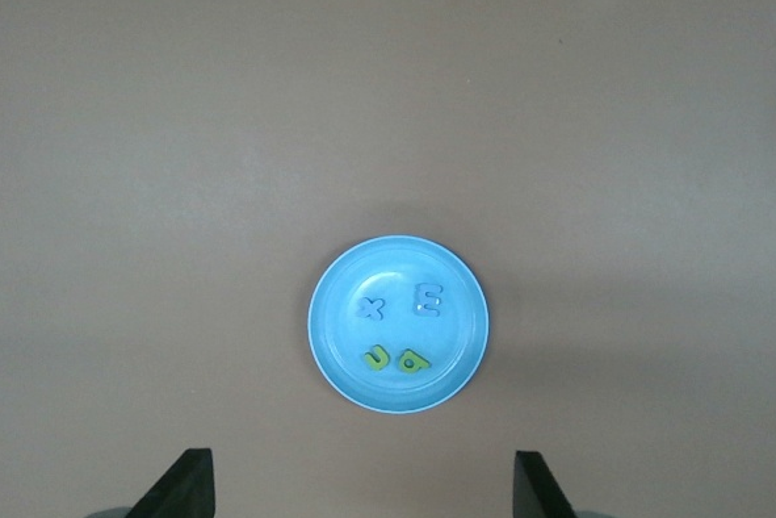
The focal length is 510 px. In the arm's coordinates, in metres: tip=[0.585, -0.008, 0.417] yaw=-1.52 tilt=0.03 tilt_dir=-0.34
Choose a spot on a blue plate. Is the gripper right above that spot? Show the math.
Blue plate: pixel (398, 308)
Where the gripper would land: (383, 318)
Gap right in the picture: about 0.018 m
Gap up in the picture: about 0.011 m
Picture right, in the arm's axes = (cos(yaw), sin(yaw)) = (cos(-1.52), sin(-1.52)) = (0.051, -0.999)
Picture up, in the arm's axes = (-sin(yaw), cos(yaw)) = (0.999, 0.051)
Move = gap right * picture right + gap up * picture up = 0.018 * (0.051, -0.999) + 0.011 * (0.999, 0.051) = (0.012, -0.017) m
New position = tip + move = (0.585, -0.008) + (0.012, -0.017) = (0.597, -0.025) m
Distance to move = sqrt(0.012^2 + (-0.017)^2) = 0.021 m
Lined up (within 0.02 m)? 0.021 >= 0.02, so no
